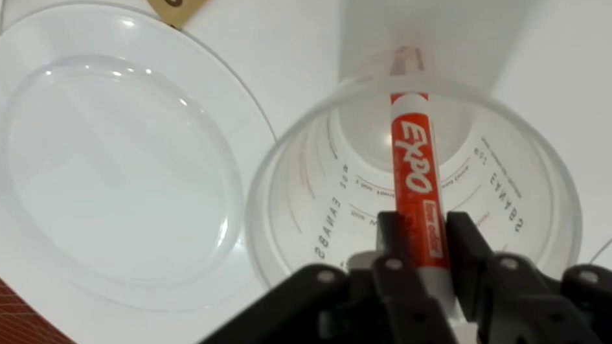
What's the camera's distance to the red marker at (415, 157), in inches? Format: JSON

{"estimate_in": 6.7}

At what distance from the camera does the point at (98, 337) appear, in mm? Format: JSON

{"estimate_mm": 338}

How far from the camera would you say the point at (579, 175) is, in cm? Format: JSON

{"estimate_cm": 22.5}

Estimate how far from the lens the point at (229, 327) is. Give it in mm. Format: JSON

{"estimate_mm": 101}

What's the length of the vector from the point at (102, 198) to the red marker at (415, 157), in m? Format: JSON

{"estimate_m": 0.192}

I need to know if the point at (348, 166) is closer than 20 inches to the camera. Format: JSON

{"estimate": true}

